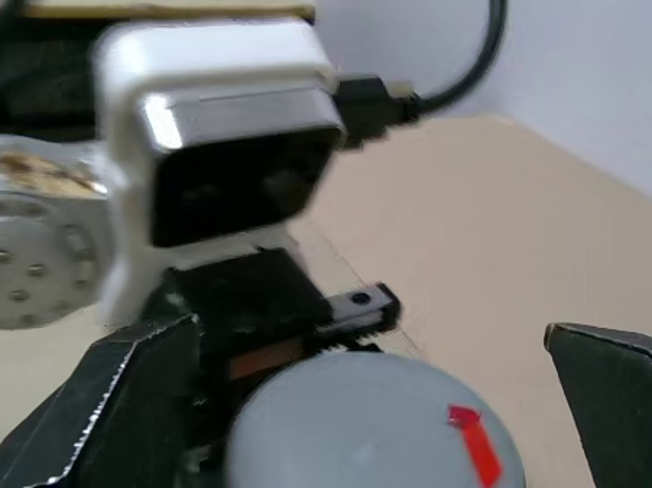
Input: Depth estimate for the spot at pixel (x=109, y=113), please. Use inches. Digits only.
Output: 4.5
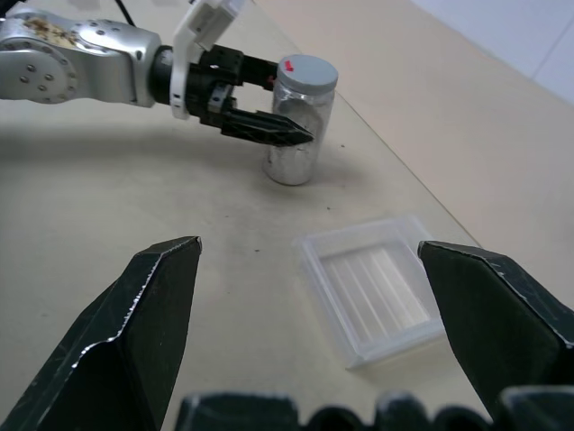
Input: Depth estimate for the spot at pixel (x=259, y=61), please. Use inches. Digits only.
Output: 12.0
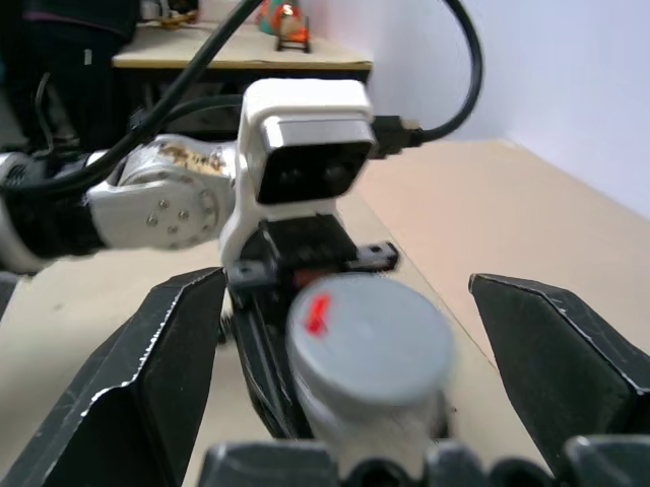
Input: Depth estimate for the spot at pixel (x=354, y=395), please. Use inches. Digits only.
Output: 3.6
